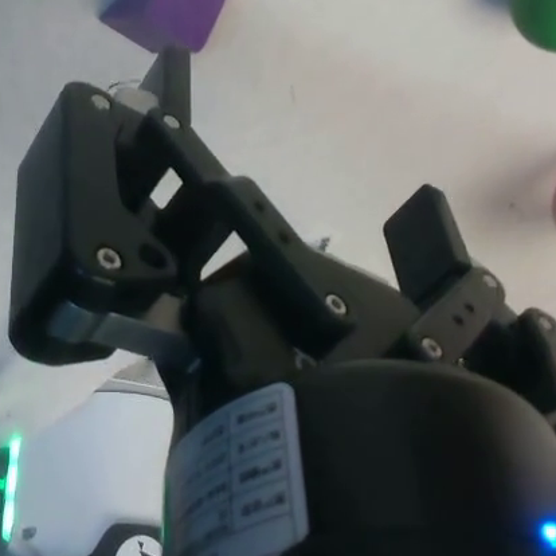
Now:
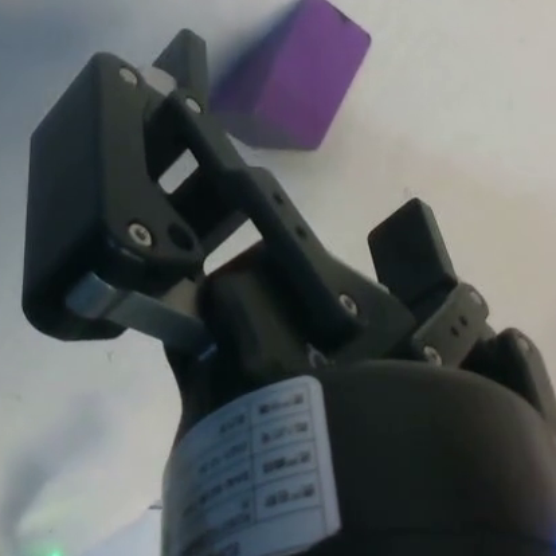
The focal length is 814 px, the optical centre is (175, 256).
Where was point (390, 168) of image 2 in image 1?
[274, 69]
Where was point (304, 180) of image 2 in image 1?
[202, 82]
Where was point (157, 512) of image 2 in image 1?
[103, 393]
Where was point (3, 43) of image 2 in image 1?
out of view
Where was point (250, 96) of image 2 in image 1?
[140, 5]
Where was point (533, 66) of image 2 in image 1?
out of view
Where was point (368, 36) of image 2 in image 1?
out of view
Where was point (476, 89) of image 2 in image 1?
out of view
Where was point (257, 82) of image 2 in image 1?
out of view
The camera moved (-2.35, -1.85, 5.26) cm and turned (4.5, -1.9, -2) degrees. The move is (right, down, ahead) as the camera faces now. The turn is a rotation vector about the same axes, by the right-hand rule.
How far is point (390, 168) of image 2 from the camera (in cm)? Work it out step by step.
Same point in image 1: (274, 69)
Lens distortion: small
Corrected for the turn = (274, 69) rotated by (-4.5, 1.9, 2) degrees = (305, 139)
Disparity in x = 305 − 390 = -85 px
Pixels from centre = 305 − 175 = 130 px
Depth = (focal length × move right − pixels from centre × move ahead) / disparity = (814 × (-2.35) − 130 × 5.26) / (-85) = (-1912.9 − 683.8) / (-85) = -2596.7 / (-85) = 30.5 cm
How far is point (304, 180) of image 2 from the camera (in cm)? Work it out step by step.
Same point in image 1: (202, 82)
Lens distortion: small
Corrected for the turn = (202, 82) rotated by (-4.5, 1.9, 2) degrees = (233, 149)
Disparity in x = 233 − 304 = -71 px
Pixels from centre = 233 − 175 = 58 px
Depth = (focal length × move right − pixels from centre × move ahead) / disparity = (814 × (-2.35) − 58 × 5.26) / (-71) = (-1912.9 − 305.08) / (-71) = -2217.98 / (-71) = 31.2 cm
